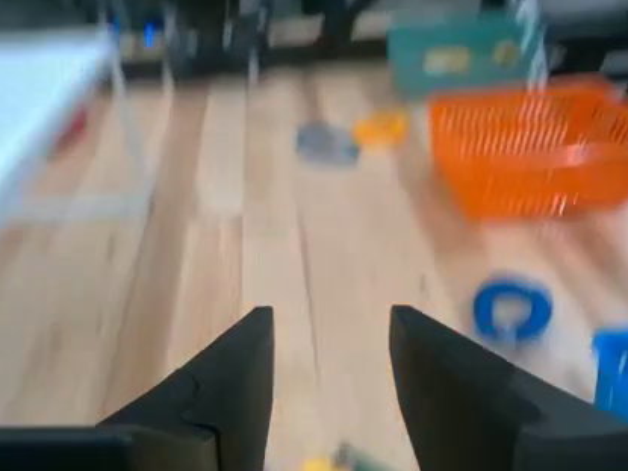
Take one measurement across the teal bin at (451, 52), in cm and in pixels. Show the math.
Real size ≈ 15.9 cm
Edges: (390, 60), (540, 46)
Size in the image = √((540 - 390)² + (60 - 46)²) = 151 px
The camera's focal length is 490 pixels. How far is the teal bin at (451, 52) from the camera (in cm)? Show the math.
Depth = focal length · real size / size in the image = 490 · 15.9 / 151 = 51.6 cm
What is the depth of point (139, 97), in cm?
60.1
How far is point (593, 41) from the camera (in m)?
0.627
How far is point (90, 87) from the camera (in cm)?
29.5
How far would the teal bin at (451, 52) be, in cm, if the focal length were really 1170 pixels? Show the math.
Depth = focal length · real size / size in the image = 1170 · 15.9 / 151 = 123.2 cm
